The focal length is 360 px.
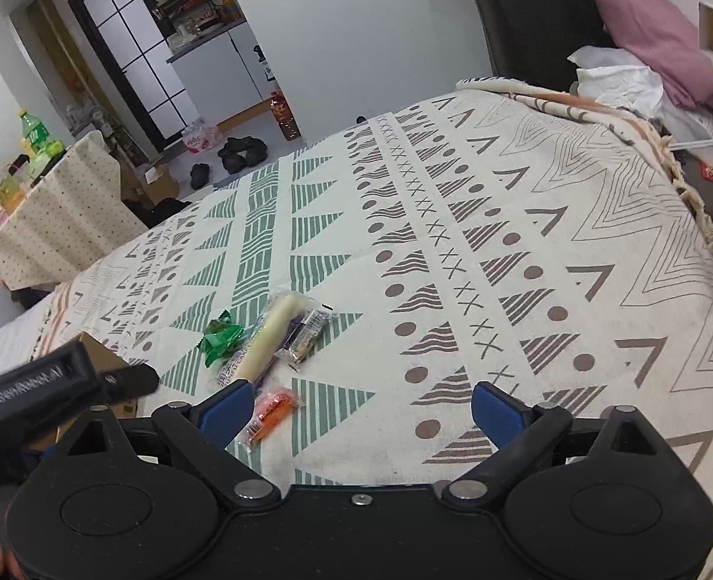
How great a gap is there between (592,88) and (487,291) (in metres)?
0.404

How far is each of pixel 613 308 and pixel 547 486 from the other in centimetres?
24.3

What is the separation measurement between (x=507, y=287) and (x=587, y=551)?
0.892 ft

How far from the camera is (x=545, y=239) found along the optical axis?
299mm

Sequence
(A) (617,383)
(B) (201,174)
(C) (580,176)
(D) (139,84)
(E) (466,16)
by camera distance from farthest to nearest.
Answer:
(D) (139,84)
(B) (201,174)
(E) (466,16)
(C) (580,176)
(A) (617,383)

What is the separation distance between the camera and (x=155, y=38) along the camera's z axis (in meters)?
2.189

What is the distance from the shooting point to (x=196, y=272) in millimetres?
492

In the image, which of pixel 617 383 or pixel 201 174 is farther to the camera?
pixel 201 174

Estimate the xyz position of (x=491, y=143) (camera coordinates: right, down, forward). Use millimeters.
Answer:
(172, -188, 418)

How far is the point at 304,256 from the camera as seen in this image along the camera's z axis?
414 mm

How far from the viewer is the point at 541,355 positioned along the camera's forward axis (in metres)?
0.236

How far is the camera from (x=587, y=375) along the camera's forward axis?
21.1 cm

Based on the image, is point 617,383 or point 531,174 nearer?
point 617,383

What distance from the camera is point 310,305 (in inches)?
13.26

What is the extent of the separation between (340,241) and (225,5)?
117.05 inches

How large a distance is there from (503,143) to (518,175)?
0.070 metres

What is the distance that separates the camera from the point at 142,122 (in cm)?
272.7

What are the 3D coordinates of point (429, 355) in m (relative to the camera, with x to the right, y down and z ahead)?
(0.056, 0.050, 0.275)

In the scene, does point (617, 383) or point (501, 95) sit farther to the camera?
point (501, 95)

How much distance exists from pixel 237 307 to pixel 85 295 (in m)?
0.508

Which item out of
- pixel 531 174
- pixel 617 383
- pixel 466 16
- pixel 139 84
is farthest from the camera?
pixel 139 84

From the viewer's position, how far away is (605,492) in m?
0.046

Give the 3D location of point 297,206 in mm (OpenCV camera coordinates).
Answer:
(-83, -117, 498)
